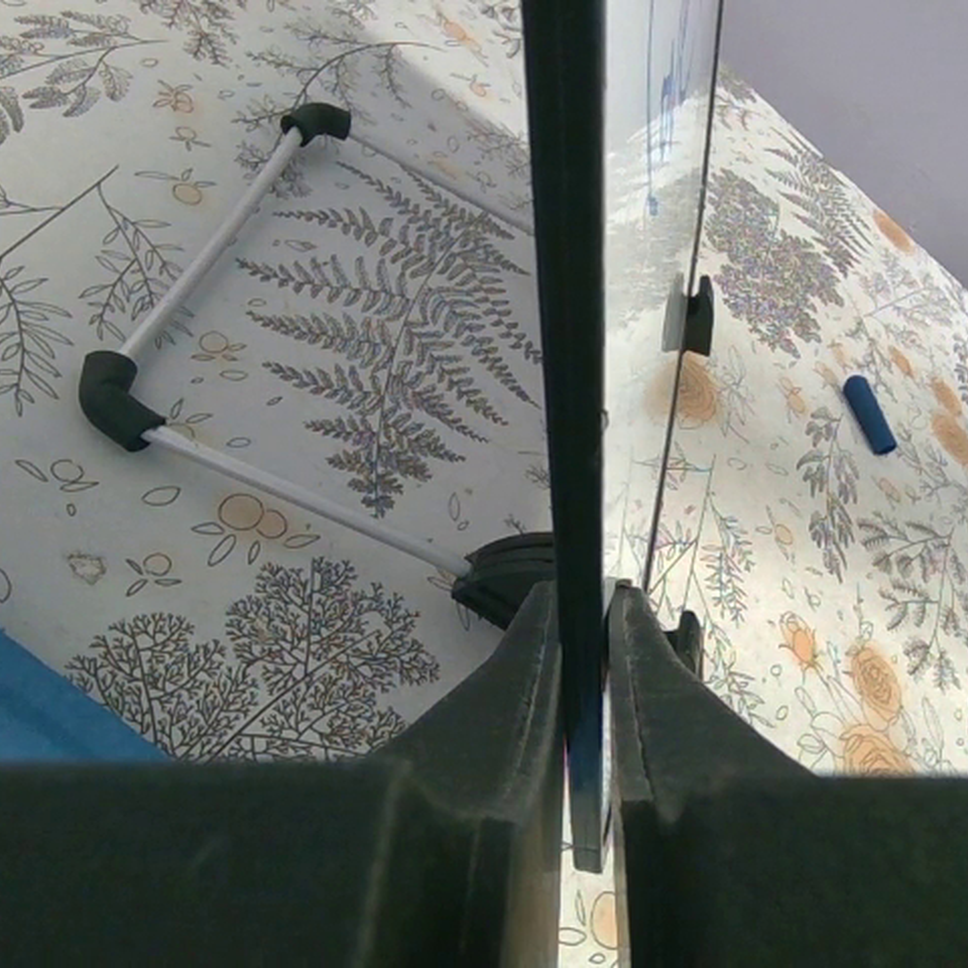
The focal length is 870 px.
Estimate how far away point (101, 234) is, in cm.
23.0
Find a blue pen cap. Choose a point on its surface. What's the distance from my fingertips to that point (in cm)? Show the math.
Where the fingertips would meet: pixel (590, 602), depth ≈ 14.9 cm
Blue pen cap: pixel (868, 414), depth ≈ 43.7 cm
Ahead = object depth − fingertip depth = 43.7 − 14.9 = 28.8 cm
Right of the fingertips ≈ 13.6 cm
Down from the fingertips ≈ -5.8 cm
Total distance = √(ahead² + right² + down²) = √(28.8² + 13.6² + (-5.8)²) = 32.4 cm
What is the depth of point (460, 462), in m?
0.261
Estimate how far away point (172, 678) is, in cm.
18.0
